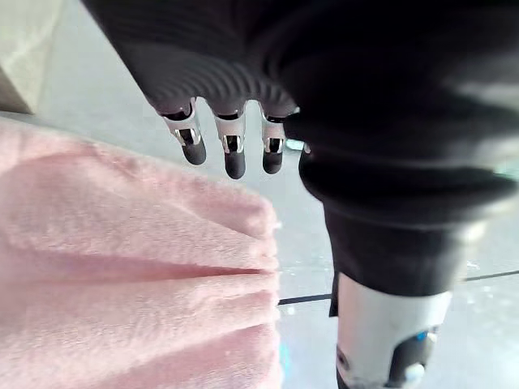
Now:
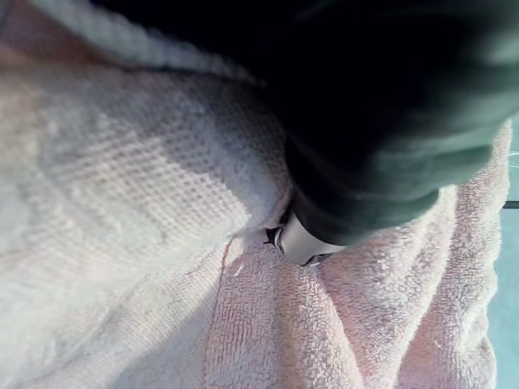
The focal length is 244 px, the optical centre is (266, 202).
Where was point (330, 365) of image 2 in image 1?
out of view
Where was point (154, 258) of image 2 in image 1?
[56, 352]
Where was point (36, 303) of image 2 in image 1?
out of view
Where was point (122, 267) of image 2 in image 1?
[37, 359]
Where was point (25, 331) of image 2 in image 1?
out of view
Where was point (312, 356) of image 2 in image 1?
out of view
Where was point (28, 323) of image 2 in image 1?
out of view
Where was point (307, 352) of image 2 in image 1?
out of view
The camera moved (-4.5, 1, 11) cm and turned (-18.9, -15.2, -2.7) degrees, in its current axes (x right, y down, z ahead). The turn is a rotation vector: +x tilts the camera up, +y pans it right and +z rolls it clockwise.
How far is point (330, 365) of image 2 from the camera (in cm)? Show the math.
In image 1: out of view, so can't triangulate
Depth: about 9.4 cm
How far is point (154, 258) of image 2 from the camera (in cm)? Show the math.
In image 1: (56, 352)
Lens distortion: small
Corrected for the turn = (56, 352) rotated by (18.9, 15.2, 2.7) degrees = (162, 237)
Shift in y = 237 - 258 = -21 px
Pixels from centre = 237 - 202 = 35 px
Depth = (focal length * move down - pixels from centre * move ahead) / shift = (244 * 1 - 35 * 11) / (-21) = (244 - 385) / (-21) = -141 / (-21) = 6.7 cm
